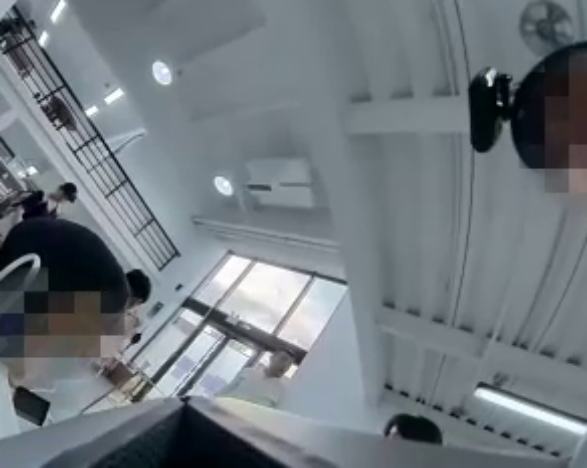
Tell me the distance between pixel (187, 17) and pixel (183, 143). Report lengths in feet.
Somewhere around 10.1 ft.
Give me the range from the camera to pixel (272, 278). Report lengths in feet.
Looks like 22.3 ft.
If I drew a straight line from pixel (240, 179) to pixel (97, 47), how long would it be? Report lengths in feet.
Somewhere around 15.2 ft.
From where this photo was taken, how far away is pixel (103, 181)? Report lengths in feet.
Estimated at 19.2 ft.
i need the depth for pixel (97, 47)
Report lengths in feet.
Maybe 17.5 ft.
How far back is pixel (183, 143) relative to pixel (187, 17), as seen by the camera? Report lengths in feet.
The gap is 7.1 ft.
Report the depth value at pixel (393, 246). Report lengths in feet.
8.0 ft.
